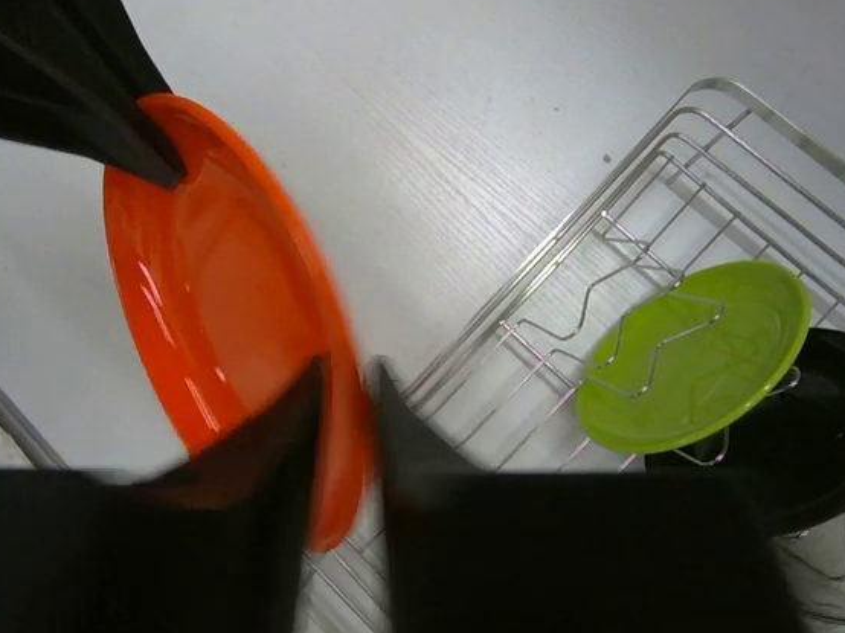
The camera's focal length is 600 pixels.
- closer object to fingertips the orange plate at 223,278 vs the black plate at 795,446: The orange plate.
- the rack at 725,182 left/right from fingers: Right 10.5 inches.
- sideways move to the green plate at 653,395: Right 7.0 inches.
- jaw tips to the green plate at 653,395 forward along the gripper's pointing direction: 4.1 inches.
